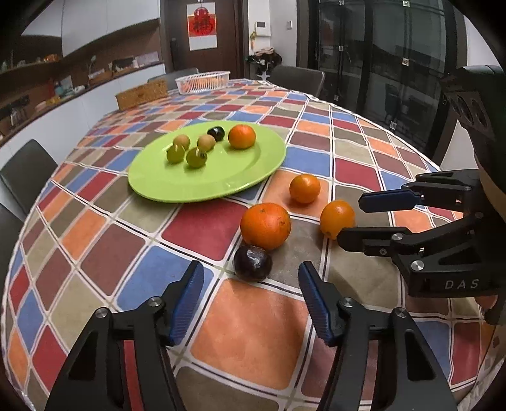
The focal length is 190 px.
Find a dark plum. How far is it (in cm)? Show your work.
Location: (252, 263)
Edges: (233, 258), (271, 270)
Size in pixels = √((271 - 233)² + (270 - 258)²) = 40 px
Real size ≈ 2.8 cm
Distance from the camera = focal length · real size / size in pixels = 190 · 2.8 / 40 = 13.3 cm
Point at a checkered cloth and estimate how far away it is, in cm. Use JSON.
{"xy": [95, 240], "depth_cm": 16.7}
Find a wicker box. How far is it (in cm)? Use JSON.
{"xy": [141, 94], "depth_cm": 67.1}
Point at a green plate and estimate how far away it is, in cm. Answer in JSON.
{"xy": [240, 177], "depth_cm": 20.9}
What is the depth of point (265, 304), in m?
0.128
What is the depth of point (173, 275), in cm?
14.4
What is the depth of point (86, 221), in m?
0.189
